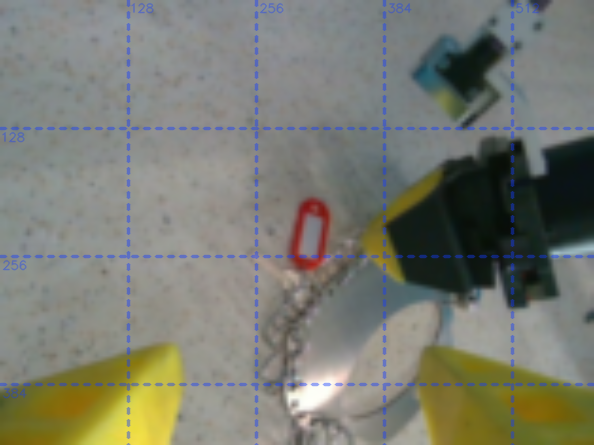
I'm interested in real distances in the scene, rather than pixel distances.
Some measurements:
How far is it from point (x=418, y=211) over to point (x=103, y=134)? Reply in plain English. The estimated distance from point (x=103, y=134) to point (x=418, y=211) is 17.1 cm.
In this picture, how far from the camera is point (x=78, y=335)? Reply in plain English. The distance between the lens and point (x=78, y=335) is 18.2 cm.
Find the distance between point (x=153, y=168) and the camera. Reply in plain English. The camera sees point (x=153, y=168) at a depth of 21.1 cm.
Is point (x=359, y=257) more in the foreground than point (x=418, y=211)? No.
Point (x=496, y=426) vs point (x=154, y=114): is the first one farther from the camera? No.
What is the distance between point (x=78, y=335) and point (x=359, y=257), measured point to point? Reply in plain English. As the crow flies, point (x=78, y=335) to point (x=359, y=257) is 17.7 cm.
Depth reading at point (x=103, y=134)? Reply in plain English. Measured from the camera, point (x=103, y=134) is 20.2 cm away.
